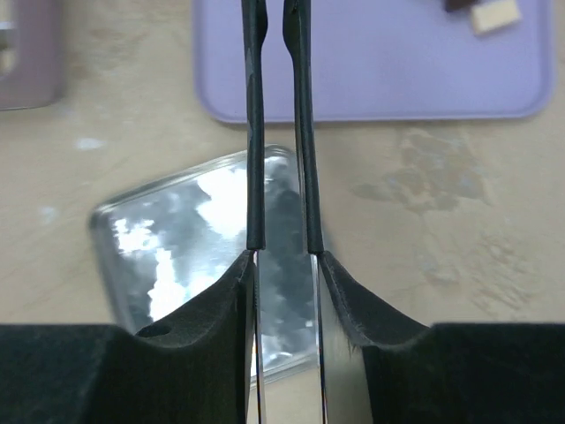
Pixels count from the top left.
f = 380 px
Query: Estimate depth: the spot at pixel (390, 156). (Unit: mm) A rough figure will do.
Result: About 334 millimetres
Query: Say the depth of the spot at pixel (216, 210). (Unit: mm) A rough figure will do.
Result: About 328 millimetres
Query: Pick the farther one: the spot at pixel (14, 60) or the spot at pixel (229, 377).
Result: The spot at pixel (14, 60)
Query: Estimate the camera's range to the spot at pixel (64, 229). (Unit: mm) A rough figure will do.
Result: About 333 millimetres
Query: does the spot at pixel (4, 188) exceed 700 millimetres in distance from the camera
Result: No
